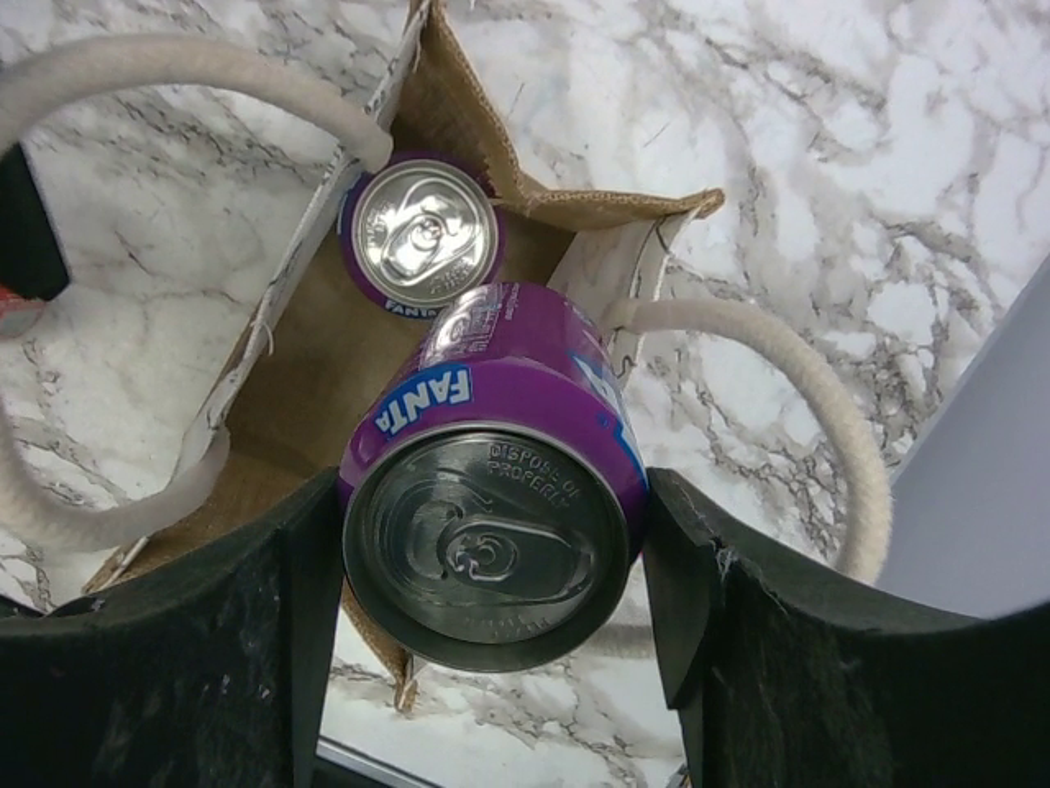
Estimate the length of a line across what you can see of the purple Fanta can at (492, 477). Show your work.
True span ~ 5.8 cm
Edge pixels: (381, 396), (626, 576)
Span in the image = sqrt((626 - 381)**2 + (576 - 396)**2) = 304 px
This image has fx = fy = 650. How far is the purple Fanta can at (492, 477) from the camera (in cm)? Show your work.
Distance = focal length * true span / span in the image = 650 * 5.8 / 304 = 12.4 cm
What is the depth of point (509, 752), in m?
0.426
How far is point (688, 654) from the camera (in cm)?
10.3
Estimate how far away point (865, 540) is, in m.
0.157
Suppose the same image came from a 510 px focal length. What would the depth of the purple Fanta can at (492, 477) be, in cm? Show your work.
Distance = focal length * true span / span in the image = 510 * 5.8 / 304 = 9.7 cm
